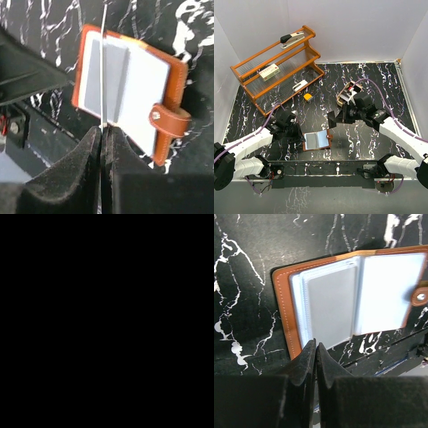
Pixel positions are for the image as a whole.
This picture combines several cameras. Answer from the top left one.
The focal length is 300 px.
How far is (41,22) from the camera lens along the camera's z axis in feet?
1.33

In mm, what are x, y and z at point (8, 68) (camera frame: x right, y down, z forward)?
(-99, -39, 303)

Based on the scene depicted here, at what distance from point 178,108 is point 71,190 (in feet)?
0.66

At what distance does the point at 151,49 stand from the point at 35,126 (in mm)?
265

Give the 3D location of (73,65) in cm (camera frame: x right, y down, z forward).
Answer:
(-4.3, -5.4, 38.0)

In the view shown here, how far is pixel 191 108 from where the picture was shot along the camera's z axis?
281mm

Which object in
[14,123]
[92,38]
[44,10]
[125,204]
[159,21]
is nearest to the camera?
[125,204]

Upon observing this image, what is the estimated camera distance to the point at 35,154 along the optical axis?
0.49 meters

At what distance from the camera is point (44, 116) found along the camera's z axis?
453 millimetres

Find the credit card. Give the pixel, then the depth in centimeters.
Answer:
(103, 57), 32.7 centimeters

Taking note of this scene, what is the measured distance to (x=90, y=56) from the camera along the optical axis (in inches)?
13.38

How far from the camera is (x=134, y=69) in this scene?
0.30 metres

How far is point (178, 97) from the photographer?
0.831 feet

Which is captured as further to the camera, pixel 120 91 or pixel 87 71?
pixel 87 71

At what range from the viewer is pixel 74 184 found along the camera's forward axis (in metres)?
0.08

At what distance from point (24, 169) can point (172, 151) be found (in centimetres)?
30.9

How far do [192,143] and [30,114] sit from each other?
0.28 meters

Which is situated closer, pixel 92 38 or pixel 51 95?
pixel 92 38
